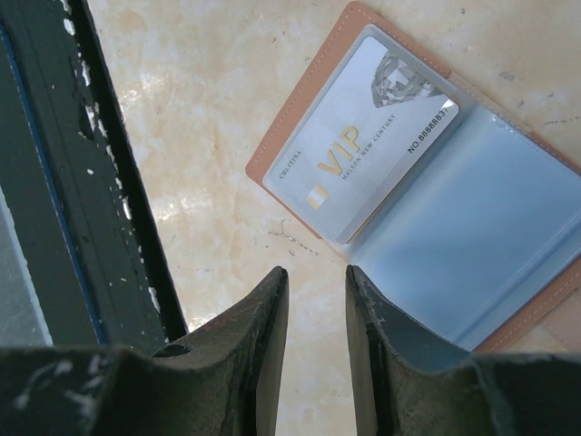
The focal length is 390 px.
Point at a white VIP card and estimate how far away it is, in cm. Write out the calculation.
Location: (379, 115)
Endpoints: (297, 214), (418, 62)
Apparent span = √((418 − 297)² + (214 − 62)²) = 194 px
Actual span ≈ 9.2 cm
Distance = focal length × actual span / apparent span = 390 × 9.2 / 194 = 18.5 cm
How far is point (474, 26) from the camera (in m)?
0.170
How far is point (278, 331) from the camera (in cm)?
10.7
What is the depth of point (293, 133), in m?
0.198
